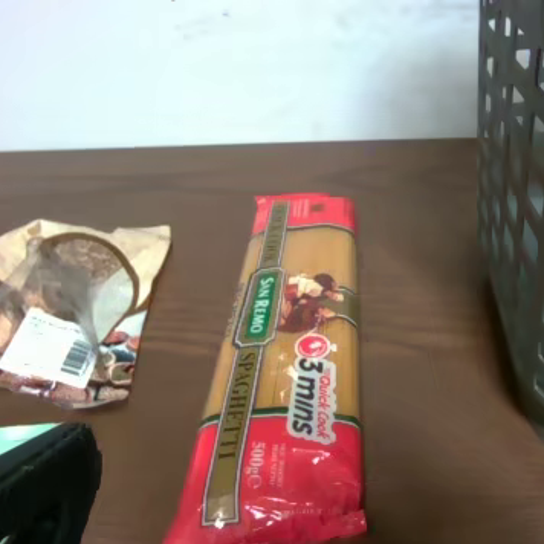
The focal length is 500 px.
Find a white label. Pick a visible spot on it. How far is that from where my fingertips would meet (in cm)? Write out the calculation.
Where the fingertips would meet: at (329, 452), depth ≈ 9.5 cm
White label: at (49, 353), depth ≈ 30.6 cm
Ahead = object depth − fingertip depth = 30.6 − 9.5 = 21.1 cm
Right of the fingertips ≈ -17.6 cm
Down from the fingertips ≈ 1.4 cm
Total distance = √(ahead² + right² + down²) = √(21.1² + (-17.6)² + 1.4²) = 27.5 cm
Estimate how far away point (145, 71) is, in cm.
56.8
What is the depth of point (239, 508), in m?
0.220
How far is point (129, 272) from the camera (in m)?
0.396
